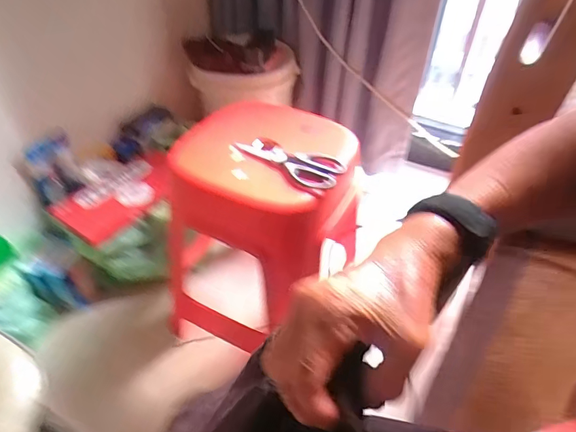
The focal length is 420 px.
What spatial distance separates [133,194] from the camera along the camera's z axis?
96.9 centimetres

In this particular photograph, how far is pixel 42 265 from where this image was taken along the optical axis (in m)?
0.93

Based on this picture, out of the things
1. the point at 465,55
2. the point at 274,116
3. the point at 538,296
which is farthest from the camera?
the point at 465,55

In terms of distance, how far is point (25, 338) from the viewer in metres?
0.86

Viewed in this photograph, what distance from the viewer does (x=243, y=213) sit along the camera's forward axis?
624mm

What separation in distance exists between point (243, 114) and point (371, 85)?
553mm

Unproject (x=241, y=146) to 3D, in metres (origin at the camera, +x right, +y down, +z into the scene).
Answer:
(-0.079, -0.117, 0.705)

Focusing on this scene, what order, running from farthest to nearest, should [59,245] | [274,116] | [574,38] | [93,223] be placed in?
[59,245] → [93,223] → [274,116] → [574,38]

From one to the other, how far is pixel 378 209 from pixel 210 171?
0.91 m

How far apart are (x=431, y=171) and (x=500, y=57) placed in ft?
2.91

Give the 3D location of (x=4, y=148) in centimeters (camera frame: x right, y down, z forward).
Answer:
(-65.4, -15.5, 96.0)

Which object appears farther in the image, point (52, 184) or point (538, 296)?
point (52, 184)

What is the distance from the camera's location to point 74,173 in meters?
0.98

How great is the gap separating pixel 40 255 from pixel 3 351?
23.99 inches

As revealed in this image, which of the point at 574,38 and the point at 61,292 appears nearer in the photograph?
the point at 574,38

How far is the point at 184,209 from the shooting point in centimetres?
67.4

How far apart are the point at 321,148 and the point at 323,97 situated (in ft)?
2.15

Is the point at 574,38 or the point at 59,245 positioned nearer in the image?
the point at 574,38

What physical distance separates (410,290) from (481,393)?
0.39 meters

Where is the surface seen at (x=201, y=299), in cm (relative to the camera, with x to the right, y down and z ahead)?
(-22.8, 22.1, 110.2)

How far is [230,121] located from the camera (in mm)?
795

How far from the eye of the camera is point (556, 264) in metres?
0.62

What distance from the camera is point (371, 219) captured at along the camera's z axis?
1468 mm
